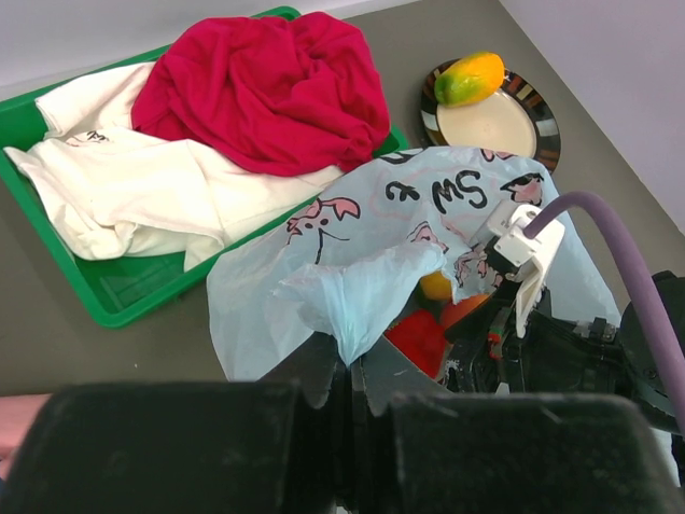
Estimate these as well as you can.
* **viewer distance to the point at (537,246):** 23.7 cm
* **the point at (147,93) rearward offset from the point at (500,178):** 7.9 cm
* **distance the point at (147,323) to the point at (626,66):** 76.1 cm
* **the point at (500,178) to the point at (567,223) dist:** 6.6 cm
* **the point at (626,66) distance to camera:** 63.8 cm
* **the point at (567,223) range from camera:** 32.8 cm
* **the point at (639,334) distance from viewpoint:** 18.7 cm
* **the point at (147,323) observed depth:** 41.5 cm
